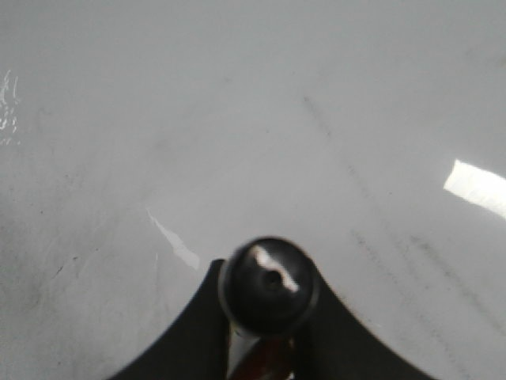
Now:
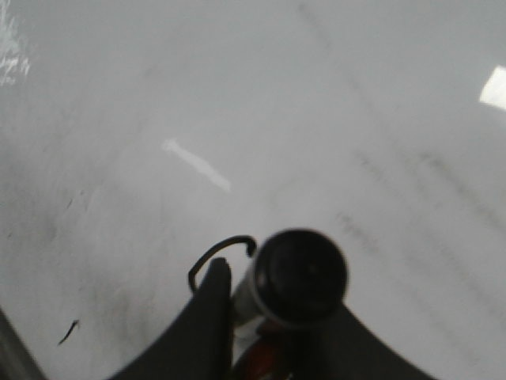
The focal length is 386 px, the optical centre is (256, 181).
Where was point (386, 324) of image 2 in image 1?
out of view
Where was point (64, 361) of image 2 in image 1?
out of view
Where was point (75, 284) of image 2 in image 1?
[54, 357]
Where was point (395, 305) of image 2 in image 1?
out of view
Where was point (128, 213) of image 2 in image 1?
[122, 282]
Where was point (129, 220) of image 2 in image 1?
[122, 289]
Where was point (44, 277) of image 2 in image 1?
[21, 347]
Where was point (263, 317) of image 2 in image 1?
on the gripper
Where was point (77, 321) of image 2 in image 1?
out of view
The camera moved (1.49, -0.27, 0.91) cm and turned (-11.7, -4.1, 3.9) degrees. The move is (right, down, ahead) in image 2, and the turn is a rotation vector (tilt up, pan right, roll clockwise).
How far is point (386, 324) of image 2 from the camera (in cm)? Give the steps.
In image 1: out of view, so can't triangulate
Estimated depth: about 14.9 cm
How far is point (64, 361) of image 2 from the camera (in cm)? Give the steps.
In image 1: out of view, so can't triangulate
Estimated depth: about 20.7 cm
